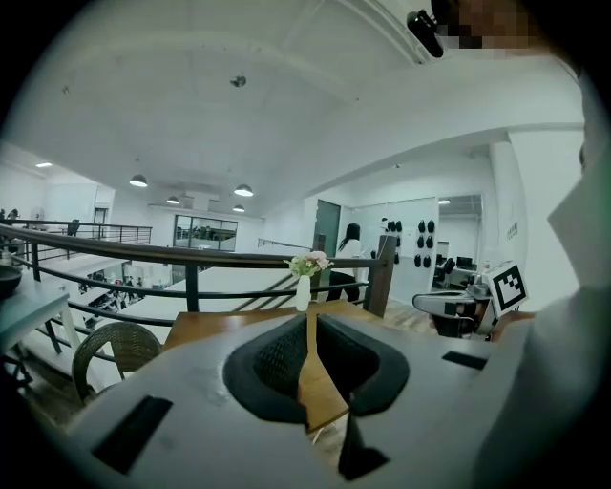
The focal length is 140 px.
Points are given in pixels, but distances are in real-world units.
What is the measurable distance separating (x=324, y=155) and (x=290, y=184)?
1386 mm

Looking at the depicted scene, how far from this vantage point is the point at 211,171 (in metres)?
3.947

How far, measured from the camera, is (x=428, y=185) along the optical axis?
239.1cm

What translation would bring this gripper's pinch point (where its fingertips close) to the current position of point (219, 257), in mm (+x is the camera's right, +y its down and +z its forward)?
(-448, 13, 535)

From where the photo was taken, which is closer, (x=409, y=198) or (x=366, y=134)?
(x=366, y=134)

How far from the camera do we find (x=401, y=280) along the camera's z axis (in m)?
2.828

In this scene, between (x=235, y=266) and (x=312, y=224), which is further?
(x=312, y=224)

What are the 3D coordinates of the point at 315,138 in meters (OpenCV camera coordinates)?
(0.149, -2.198, 2.598)

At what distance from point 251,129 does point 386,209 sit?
361.9 centimetres

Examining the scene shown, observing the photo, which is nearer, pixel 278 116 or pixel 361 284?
pixel 361 284

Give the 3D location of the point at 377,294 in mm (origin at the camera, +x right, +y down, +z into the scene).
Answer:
(735, 539, 1403)

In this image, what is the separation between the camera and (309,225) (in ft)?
12.118

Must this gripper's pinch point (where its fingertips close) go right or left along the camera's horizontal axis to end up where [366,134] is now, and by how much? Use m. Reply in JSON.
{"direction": "right", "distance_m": 0.753}

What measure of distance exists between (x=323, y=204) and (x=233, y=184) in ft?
11.822

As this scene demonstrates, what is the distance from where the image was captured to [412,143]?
3.481ft

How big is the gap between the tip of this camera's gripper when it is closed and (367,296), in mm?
1377

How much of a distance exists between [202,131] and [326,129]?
268.3cm

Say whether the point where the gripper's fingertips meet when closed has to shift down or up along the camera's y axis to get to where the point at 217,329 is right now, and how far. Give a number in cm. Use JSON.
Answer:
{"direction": "down", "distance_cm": 29.1}

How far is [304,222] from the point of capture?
3605mm

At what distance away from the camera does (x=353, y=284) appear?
1.163 m

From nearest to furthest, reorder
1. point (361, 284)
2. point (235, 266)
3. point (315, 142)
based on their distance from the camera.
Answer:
point (235, 266)
point (361, 284)
point (315, 142)

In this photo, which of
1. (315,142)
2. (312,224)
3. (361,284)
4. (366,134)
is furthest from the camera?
(312,224)

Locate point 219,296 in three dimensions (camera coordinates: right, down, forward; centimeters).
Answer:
(-47.0, 27.8, 66.7)

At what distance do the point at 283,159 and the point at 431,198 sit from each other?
372.7cm

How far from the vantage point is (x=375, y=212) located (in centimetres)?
357.3

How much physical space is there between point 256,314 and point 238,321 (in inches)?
4.00

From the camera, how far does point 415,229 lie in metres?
2.636
